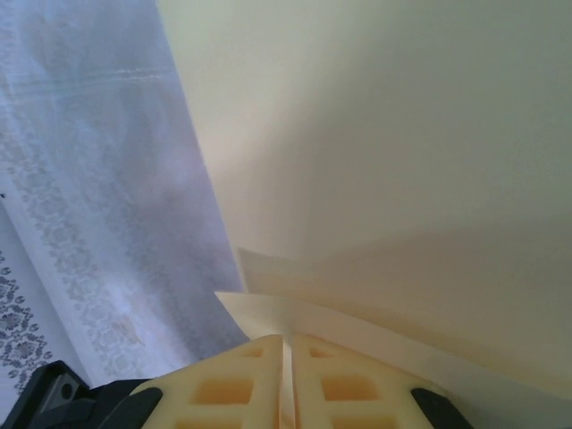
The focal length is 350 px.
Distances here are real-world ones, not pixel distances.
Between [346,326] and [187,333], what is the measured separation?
11.3 centimetres

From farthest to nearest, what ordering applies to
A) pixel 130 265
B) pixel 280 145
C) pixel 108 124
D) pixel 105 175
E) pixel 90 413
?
pixel 130 265
pixel 105 175
pixel 108 124
pixel 90 413
pixel 280 145

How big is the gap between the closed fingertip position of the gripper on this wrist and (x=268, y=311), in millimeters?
17

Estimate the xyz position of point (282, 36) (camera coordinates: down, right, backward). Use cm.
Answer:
(-3.8, -0.1, -7.3)

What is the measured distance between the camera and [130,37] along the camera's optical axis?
0.116m

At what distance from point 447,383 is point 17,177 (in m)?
0.460

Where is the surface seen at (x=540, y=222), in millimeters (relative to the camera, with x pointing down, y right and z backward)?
(1, 38, -52)

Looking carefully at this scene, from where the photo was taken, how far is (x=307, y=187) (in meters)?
0.083

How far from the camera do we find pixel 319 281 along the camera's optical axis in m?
0.091

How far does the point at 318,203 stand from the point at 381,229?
1.6 cm

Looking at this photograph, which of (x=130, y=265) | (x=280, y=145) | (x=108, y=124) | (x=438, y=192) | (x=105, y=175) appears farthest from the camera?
(x=130, y=265)

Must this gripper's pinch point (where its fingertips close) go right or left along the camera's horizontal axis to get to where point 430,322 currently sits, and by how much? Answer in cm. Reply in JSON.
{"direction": "right", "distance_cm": 2.9}

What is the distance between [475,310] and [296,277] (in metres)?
0.046

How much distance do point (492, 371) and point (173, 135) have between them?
0.356 feet

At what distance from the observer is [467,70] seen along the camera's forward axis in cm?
5.2

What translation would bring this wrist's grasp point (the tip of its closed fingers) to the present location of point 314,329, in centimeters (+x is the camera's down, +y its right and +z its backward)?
(-0.5, 0.7, -0.1)

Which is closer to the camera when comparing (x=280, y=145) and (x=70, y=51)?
(x=280, y=145)

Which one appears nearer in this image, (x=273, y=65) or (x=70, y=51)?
(x=273, y=65)

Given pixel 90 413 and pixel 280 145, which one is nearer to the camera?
pixel 280 145

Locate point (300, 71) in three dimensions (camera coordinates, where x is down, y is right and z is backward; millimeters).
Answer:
(-31, 3, -73)

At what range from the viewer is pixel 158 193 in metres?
0.141

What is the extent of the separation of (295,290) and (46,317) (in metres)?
0.707

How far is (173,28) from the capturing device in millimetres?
98

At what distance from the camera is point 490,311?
2.44 inches

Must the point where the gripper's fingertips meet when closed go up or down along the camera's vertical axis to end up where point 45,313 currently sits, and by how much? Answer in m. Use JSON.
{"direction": "down", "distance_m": 0.137}

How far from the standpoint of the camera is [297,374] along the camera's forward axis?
2.71 inches

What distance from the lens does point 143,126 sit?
0.131 meters
